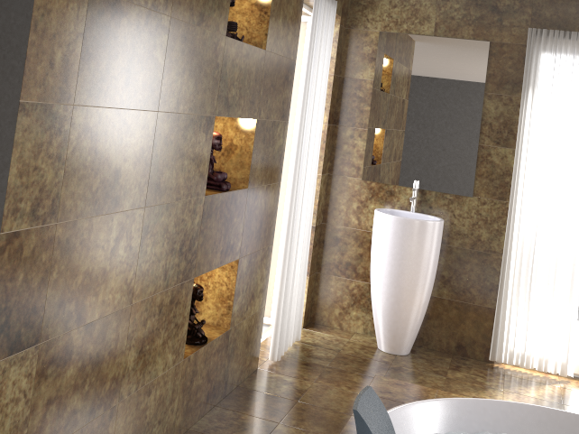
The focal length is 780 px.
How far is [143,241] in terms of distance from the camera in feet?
9.71

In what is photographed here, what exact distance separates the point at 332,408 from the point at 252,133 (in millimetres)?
1479

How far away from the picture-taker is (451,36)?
541cm

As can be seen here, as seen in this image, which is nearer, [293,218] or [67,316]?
[67,316]

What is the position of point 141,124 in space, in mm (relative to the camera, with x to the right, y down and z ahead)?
(-529, -326, 2753)

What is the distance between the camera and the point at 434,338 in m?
5.66

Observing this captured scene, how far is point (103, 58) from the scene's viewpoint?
2412 millimetres

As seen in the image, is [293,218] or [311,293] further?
[311,293]

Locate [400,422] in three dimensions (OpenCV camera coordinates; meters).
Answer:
(0.50, 0.90, 3.82)

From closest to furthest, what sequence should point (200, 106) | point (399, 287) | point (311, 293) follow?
point (200, 106) < point (399, 287) < point (311, 293)

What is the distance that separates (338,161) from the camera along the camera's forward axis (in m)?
5.72

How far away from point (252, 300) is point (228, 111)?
1262 mm

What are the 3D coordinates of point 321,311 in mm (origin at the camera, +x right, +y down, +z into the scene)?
(224, 657, 5865)

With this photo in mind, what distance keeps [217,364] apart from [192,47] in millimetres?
1693

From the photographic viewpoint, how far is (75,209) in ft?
8.00

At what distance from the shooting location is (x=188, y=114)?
315 cm

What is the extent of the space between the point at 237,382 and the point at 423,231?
5.21 feet

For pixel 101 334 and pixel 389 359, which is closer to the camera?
pixel 101 334

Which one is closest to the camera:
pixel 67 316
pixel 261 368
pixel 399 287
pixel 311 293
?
pixel 67 316

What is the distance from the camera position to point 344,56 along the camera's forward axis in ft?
18.5

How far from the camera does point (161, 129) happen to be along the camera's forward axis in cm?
293

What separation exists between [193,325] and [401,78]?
8.49ft

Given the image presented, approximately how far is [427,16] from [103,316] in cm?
359
